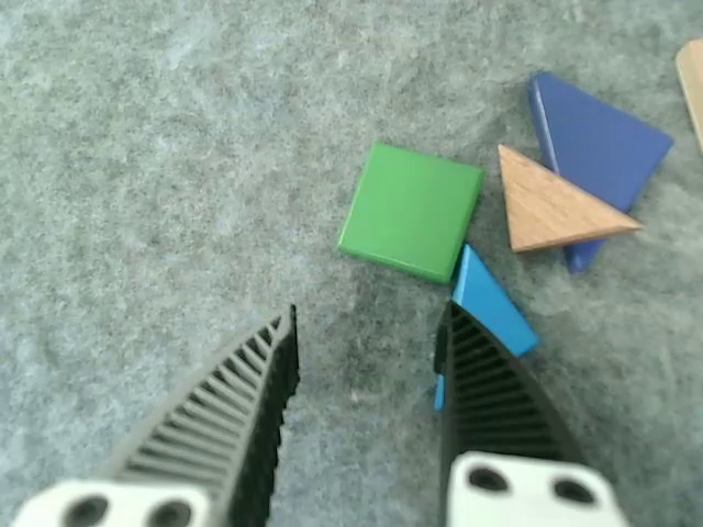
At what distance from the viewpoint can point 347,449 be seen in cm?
13.3

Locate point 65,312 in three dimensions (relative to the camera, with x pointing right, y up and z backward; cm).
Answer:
(-8.1, -1.6, -14.8)

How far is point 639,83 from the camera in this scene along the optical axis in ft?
0.48

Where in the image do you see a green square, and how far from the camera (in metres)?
[412,210], 0.136 metres

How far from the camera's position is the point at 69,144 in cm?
15.8

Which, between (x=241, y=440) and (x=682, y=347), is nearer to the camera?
(x=241, y=440)

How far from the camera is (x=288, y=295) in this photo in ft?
0.47

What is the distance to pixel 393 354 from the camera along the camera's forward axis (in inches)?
5.41

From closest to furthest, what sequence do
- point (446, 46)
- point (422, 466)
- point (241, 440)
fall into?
point (241, 440) < point (422, 466) < point (446, 46)

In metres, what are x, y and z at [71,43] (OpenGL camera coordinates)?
(-0.088, 0.071, -0.165)

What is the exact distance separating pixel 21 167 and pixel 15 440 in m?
0.08

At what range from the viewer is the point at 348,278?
0.14 metres

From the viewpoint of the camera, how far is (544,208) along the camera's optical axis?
12.8 cm

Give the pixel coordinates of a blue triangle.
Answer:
[492,314]

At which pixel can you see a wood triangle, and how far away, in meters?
(549, 203), 0.127 meters

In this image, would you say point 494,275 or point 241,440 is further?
point 494,275

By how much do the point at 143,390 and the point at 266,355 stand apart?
0.180 feet

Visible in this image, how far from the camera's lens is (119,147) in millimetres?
156

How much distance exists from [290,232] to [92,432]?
7.8cm

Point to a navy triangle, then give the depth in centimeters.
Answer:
[598, 142], 13.6 centimeters

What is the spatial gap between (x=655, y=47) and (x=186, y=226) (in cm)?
15.0
